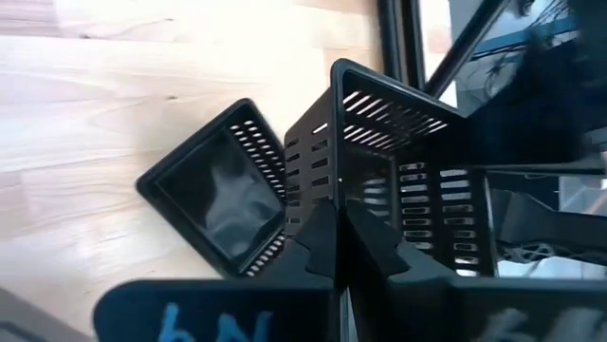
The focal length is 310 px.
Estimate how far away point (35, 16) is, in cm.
22.0
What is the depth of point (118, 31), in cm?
25.2
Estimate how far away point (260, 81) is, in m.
0.333
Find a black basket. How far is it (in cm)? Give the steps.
Position in the image: (358, 157)
Opposite edges: (285, 141), (485, 183)
Size in the image = √((485 − 285)² + (183 − 141)²) = 204 px
Actual size ≈ 12.2 cm
Depth = focal length × actual size / size in the image = 310 × 12.2 / 204 = 18.5 cm
